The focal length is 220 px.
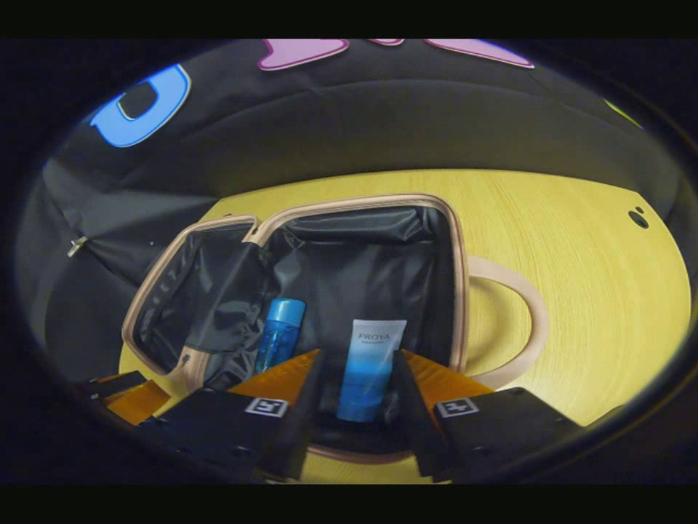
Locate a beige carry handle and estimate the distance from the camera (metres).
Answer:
[522,320], 0.153 metres

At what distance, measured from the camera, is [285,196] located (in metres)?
0.470

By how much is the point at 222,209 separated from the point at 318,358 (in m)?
0.549

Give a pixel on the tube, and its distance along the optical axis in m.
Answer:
[369,367], 0.159 m

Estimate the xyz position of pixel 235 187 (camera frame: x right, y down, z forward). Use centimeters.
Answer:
(-30.5, -23.6, 50.1)

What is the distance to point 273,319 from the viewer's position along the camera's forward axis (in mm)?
210

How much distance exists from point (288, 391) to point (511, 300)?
0.214 metres

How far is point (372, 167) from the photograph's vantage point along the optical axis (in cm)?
38.9

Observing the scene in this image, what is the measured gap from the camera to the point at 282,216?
0.273 m

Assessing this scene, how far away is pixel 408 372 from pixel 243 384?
0.088m

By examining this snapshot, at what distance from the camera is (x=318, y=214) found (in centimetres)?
26.0

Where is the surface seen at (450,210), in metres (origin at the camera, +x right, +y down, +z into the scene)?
(0.094, -0.056, 0.185)

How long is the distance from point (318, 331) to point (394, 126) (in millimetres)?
349

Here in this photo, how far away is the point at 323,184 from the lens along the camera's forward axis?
437 millimetres

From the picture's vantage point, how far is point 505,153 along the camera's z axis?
0.249 m

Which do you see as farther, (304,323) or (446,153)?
(446,153)

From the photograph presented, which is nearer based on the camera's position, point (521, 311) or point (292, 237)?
point (521, 311)

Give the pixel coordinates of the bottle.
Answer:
(280, 340)

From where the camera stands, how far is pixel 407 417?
6.2 cm

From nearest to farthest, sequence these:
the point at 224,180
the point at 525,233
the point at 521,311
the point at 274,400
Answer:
the point at 274,400
the point at 521,311
the point at 525,233
the point at 224,180
